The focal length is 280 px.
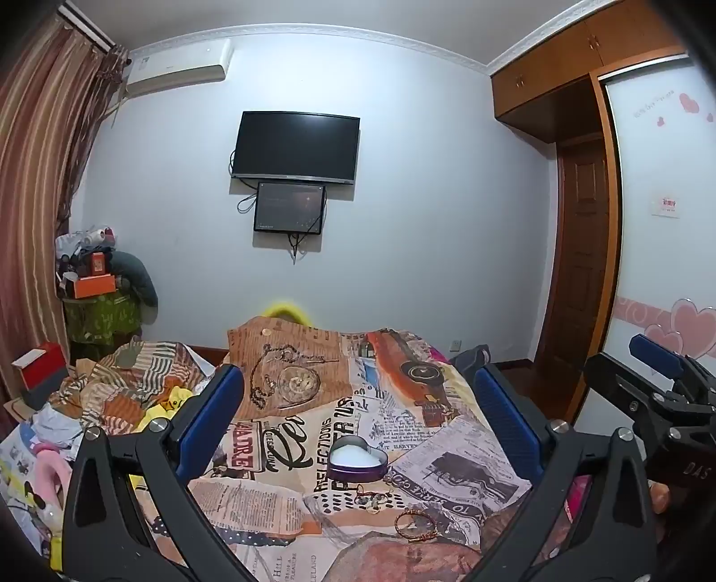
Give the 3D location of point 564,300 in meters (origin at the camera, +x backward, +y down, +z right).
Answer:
(-1.738, 0.097, 1.631)

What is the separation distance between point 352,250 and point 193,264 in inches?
39.67

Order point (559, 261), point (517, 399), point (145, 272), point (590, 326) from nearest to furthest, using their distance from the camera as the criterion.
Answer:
point (517, 399) → point (145, 272) → point (590, 326) → point (559, 261)

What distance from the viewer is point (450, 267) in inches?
70.67

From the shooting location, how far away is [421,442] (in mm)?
472

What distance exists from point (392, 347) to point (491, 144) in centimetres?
169.4

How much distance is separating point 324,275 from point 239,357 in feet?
3.05

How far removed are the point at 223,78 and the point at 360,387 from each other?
6.512 ft

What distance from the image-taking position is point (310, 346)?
34.75 inches

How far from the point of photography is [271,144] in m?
1.38

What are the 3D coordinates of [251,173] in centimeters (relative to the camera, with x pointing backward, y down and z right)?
(-138.7, -65.5, -61.4)

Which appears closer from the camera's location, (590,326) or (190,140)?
(190,140)

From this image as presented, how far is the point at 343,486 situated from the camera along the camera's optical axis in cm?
34.1

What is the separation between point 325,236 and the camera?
63.41 inches

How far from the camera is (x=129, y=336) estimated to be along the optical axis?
1.29 m

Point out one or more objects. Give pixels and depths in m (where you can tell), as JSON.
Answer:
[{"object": "smaller screen", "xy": [290, 207], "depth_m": 1.469}, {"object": "door", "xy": [582, 251], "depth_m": 1.559}, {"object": "dark television", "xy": [296, 148], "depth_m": 1.410}, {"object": "newspaper-print cloth", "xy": [403, 430], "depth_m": 0.508}, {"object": "heart tin", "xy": [357, 464], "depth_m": 0.380}, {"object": "bracelet", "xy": [416, 526]}]

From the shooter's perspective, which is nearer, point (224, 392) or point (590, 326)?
point (224, 392)

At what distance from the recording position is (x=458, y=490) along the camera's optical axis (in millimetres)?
318
